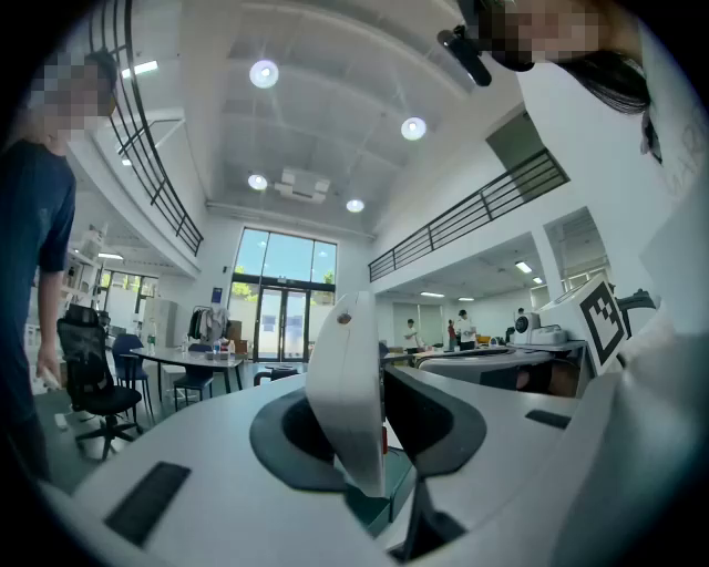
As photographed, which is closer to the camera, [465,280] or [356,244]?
[465,280]

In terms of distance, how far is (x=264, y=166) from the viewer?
3.772 meters

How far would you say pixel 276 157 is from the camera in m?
3.605

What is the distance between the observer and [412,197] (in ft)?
14.235

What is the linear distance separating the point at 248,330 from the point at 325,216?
170.90 inches

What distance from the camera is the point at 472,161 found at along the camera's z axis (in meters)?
2.797

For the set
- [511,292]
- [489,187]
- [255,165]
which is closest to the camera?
[489,187]

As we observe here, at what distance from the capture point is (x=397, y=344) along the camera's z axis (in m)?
5.307

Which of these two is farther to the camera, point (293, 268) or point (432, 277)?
point (293, 268)

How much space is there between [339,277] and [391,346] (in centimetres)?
281.6

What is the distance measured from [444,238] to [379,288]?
2458mm

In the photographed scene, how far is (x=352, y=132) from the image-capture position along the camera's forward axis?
10.533 feet

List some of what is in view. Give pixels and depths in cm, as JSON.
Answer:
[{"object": "remote control", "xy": [346, 388], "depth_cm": 6.0}]

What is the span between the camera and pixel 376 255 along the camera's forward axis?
5.642 metres

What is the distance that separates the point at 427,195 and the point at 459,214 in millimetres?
1197

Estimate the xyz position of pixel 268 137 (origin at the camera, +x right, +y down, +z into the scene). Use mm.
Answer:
(-2273, -3604, 3049)

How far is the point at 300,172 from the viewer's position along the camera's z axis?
389.4 cm

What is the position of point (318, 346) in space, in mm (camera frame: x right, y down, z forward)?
(-20, 30, 76)
